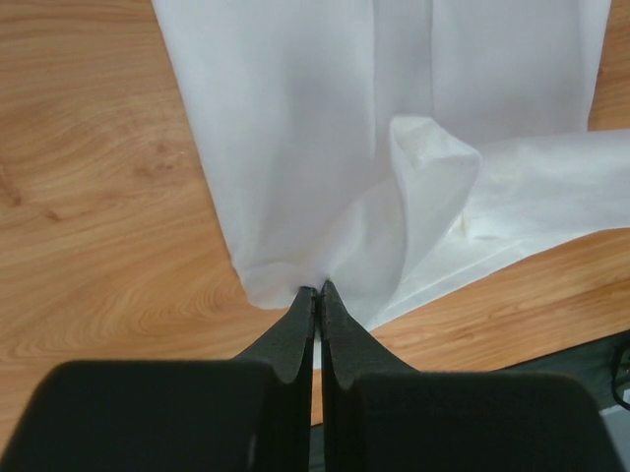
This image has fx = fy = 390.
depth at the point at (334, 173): 24.1cm
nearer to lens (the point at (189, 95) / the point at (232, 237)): the point at (189, 95)
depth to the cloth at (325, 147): 23.3cm
